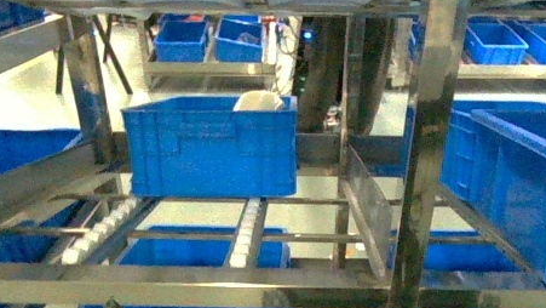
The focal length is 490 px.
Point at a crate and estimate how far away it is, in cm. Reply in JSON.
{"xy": [195, 148], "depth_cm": 87.7}
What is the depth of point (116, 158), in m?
1.276
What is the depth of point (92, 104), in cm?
116.8
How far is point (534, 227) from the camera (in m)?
0.644
